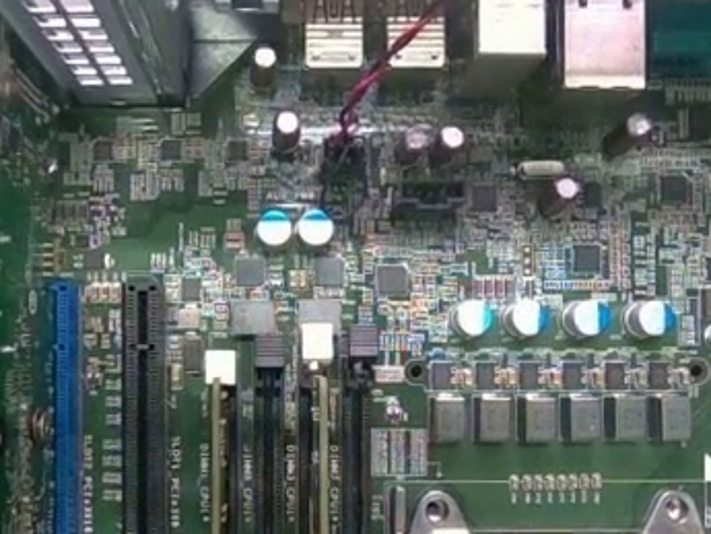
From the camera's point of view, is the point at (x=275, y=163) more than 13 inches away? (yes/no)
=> no
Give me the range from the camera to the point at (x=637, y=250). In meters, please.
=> approximately 0.201 meters
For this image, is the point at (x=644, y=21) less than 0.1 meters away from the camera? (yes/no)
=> no
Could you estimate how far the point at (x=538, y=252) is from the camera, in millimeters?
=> approximately 199 millimeters
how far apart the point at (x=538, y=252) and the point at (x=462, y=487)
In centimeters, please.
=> approximately 5.8 centimeters
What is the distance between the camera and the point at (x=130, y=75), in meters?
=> approximately 0.175 meters
